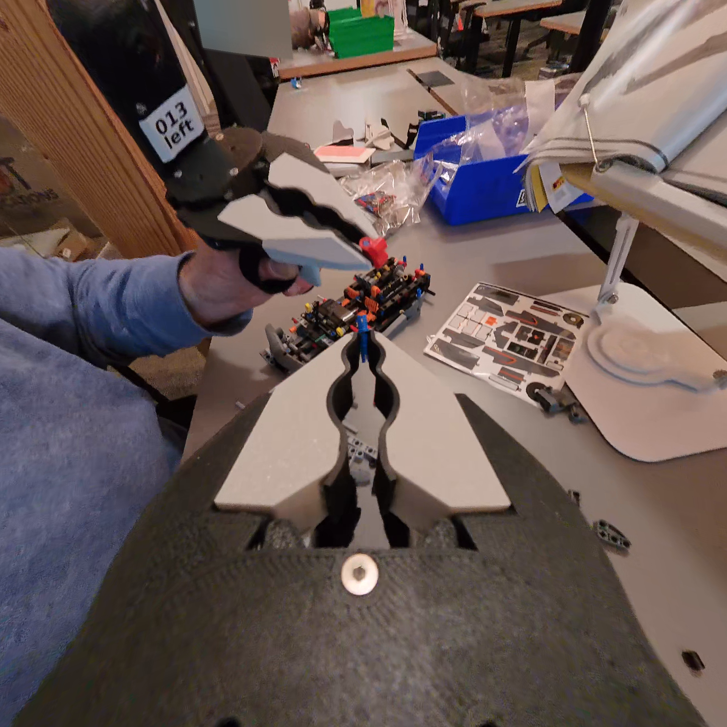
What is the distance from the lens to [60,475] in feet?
0.73

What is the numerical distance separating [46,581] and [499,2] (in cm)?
513.1

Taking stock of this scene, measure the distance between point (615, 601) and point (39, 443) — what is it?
0.33m

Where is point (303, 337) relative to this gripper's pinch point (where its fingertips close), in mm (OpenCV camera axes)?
(-81, -19, 252)

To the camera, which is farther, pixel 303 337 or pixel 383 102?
pixel 383 102

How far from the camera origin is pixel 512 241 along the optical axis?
0.50 m

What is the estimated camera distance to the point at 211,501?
6.4 cm

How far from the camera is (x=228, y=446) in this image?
76mm

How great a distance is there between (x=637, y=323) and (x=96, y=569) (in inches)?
22.53

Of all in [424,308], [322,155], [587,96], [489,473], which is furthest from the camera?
[322,155]

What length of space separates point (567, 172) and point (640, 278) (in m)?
0.23

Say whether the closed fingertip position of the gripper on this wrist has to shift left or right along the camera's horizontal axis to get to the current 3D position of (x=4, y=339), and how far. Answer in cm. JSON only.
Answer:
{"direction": "left", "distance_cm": 28.8}

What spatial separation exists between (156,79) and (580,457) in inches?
16.55

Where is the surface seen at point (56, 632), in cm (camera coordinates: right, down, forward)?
(-18.8, 16.5, 18.7)

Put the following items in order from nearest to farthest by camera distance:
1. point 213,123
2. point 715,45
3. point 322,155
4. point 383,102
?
point 715,45
point 322,155
point 383,102
point 213,123

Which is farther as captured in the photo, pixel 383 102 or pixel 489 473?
pixel 383 102

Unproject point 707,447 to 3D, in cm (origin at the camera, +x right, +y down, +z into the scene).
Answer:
(31.4, 7.7, 27.8)

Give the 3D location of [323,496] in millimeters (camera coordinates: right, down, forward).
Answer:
(-9, 30, 69)

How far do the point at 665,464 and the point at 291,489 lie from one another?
1.195ft

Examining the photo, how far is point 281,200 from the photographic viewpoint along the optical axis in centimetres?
20.0

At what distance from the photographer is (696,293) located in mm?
394

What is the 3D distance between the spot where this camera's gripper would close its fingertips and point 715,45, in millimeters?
313

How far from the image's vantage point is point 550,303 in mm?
403

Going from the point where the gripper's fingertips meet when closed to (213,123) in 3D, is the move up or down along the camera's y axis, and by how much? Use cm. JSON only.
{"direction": "up", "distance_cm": 316.0}

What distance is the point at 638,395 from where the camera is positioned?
1.035 feet

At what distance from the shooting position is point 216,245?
0.631 feet

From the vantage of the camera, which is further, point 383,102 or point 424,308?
point 383,102
